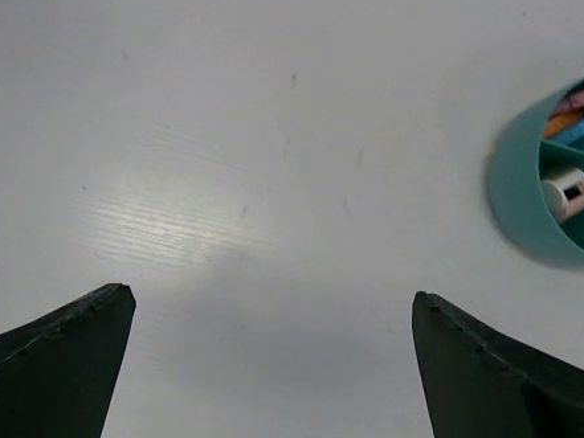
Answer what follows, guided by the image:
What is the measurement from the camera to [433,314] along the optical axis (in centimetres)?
12.7

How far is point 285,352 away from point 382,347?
84 millimetres

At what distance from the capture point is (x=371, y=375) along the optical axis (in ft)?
1.445

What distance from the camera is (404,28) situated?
47.0 centimetres

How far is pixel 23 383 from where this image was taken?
9.0 cm

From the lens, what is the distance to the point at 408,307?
44.9cm

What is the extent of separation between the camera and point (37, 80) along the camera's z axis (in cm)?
42.7

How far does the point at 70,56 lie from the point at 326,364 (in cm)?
33.4

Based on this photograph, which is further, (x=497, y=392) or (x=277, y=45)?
(x=277, y=45)

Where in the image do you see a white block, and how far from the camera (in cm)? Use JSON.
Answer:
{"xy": [566, 193], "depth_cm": 38.4}

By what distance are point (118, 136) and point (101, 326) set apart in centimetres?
33.3

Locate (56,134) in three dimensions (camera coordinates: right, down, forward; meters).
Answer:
(-0.193, -0.069, 0.426)

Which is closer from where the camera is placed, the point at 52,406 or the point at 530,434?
the point at 530,434

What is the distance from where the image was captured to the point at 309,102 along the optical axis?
45.4 cm

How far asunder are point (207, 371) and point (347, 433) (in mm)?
131

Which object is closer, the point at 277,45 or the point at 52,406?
the point at 52,406

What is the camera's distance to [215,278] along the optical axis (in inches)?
17.00

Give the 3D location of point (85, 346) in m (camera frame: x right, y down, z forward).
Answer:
(-0.047, 0.029, 0.117)
